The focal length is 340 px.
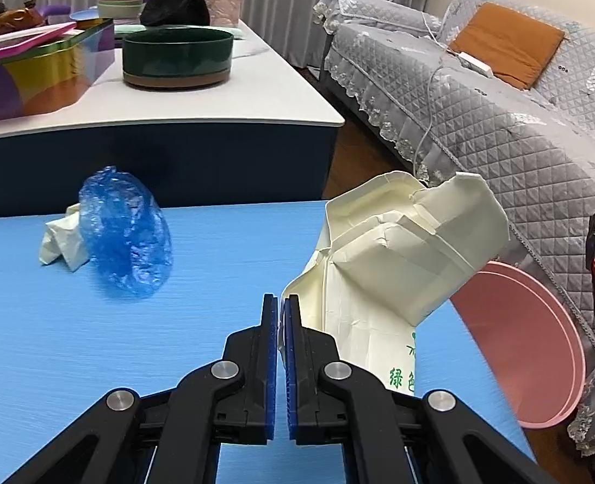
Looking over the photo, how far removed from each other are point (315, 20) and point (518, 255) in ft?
5.01

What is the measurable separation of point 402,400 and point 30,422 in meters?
0.24

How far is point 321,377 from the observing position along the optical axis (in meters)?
0.08

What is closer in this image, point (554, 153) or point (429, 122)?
point (554, 153)

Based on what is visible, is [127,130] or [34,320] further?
[127,130]

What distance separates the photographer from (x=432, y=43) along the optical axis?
1.39 metres

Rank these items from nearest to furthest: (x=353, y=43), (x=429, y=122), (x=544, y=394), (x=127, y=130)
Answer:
(x=127, y=130) < (x=544, y=394) < (x=429, y=122) < (x=353, y=43)

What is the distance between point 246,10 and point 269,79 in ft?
5.78

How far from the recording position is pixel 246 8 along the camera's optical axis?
1672mm

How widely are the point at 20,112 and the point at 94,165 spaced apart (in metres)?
0.12

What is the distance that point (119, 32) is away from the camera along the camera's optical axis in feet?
1.72

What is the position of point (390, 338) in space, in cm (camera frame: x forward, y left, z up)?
(16.3, -4.8, -5.0)

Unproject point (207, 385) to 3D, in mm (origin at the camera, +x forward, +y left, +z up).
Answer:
(71, 21, -34)

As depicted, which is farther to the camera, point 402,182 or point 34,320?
point 34,320

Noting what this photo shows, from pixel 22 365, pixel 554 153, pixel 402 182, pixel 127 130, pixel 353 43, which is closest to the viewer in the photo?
pixel 402 182

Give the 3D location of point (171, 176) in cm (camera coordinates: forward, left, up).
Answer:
(31.9, 12.8, 6.5)

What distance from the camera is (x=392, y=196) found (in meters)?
0.14

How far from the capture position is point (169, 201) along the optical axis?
0.34 meters

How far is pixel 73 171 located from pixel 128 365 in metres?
0.20

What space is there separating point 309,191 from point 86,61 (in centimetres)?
31.7

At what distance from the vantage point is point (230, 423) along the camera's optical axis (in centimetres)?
6.5

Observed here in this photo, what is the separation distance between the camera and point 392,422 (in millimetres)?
61

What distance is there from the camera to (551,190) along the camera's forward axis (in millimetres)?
542
